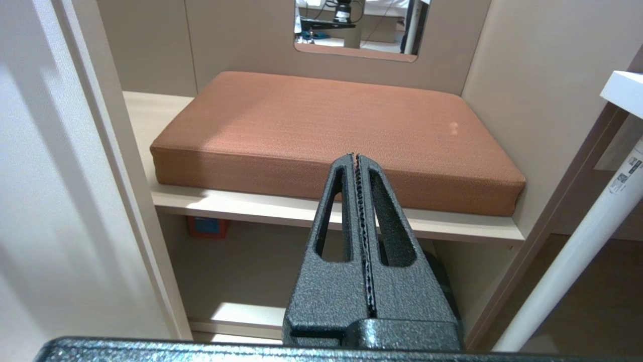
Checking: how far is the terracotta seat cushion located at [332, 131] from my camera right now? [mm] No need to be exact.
658 millimeters
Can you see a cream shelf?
Yep
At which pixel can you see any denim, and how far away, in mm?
Not visible
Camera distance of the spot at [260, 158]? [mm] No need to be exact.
576 millimeters
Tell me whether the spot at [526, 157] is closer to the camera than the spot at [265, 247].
Yep
